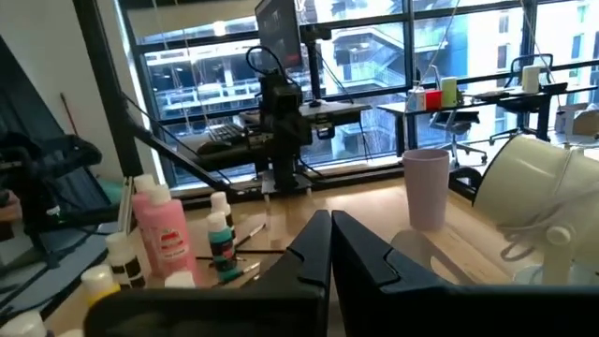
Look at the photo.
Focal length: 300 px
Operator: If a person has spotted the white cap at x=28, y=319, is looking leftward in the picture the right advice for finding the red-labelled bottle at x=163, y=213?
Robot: no
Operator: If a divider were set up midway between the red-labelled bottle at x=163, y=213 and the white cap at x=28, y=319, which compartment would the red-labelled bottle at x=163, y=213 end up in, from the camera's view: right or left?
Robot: right
